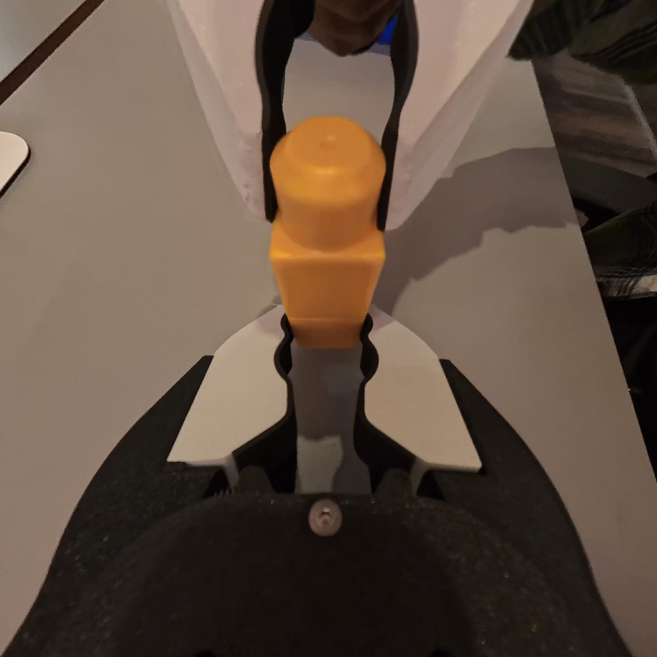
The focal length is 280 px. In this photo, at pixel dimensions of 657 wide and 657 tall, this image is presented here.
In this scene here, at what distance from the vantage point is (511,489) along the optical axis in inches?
2.28

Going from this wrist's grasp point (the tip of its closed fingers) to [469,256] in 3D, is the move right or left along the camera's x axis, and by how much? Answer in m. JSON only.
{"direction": "right", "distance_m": 0.128}

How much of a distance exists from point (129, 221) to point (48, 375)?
132 mm

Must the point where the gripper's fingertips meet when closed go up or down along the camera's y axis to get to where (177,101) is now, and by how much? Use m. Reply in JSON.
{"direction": "up", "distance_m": 0.231}

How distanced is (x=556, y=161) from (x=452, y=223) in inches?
6.85

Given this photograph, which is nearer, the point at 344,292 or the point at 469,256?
the point at 344,292

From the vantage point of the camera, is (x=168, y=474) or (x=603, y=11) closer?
(x=168, y=474)

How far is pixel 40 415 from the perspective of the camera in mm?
169

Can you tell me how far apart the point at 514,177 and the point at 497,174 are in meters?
0.019

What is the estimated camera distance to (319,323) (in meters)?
0.110

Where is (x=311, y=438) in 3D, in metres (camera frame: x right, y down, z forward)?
(-0.011, 0.071, 0.178)

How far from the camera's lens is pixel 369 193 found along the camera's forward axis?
6.2 centimetres

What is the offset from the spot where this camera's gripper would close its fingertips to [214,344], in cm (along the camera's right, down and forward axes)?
(-8.0, 2.1, 5.3)

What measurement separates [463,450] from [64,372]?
23.4cm

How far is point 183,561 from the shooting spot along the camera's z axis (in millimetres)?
44

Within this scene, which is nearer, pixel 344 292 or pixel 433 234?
pixel 344 292

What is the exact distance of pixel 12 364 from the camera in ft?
0.587

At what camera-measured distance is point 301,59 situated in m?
0.345

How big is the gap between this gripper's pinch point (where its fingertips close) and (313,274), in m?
0.064

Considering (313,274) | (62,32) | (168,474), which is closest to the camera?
(168,474)

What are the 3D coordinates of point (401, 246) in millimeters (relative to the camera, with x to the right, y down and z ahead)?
(65, -73, 246)

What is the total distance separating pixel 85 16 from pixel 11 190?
0.290m

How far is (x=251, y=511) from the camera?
5.0 centimetres

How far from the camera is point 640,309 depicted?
0.278 meters

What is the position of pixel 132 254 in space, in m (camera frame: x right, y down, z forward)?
(-0.155, -0.059, 0.218)

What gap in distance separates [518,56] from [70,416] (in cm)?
38.9

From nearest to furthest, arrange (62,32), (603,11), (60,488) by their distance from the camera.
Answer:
1. (60,488)
2. (603,11)
3. (62,32)
